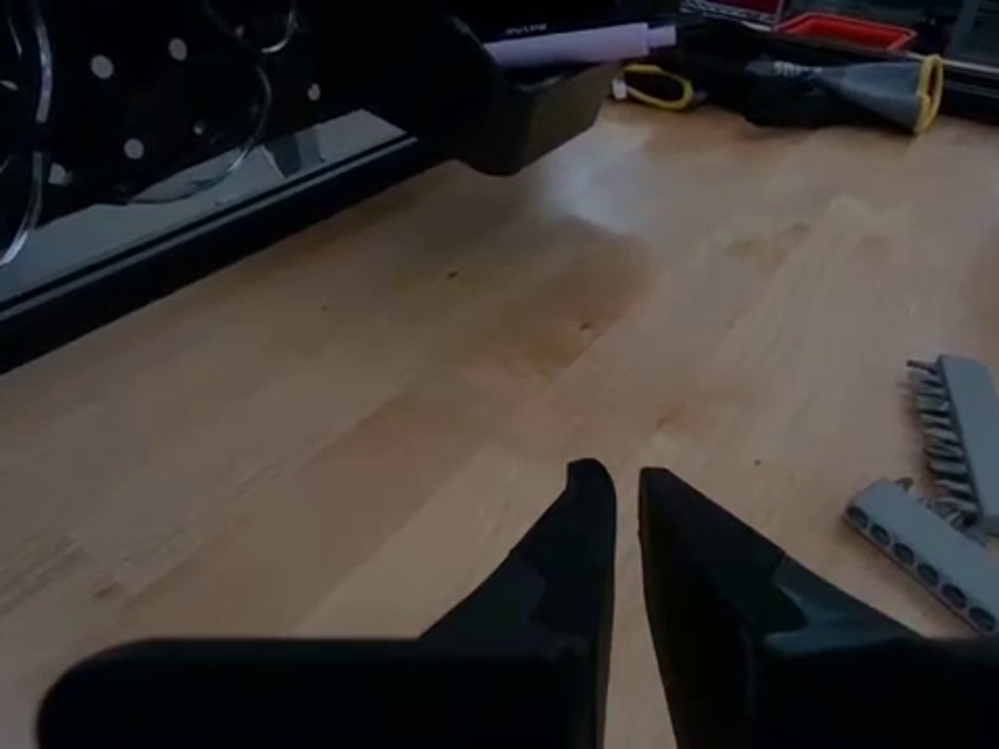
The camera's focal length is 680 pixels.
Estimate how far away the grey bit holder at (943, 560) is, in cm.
20.2
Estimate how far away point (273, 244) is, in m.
0.336
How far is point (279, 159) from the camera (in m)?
0.338
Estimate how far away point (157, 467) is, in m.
0.220
